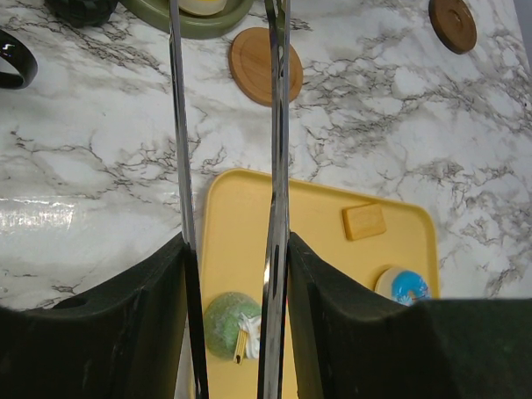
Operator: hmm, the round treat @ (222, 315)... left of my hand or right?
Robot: left
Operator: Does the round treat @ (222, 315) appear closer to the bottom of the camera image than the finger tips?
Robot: yes
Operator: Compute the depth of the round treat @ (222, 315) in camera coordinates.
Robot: 27.9 cm
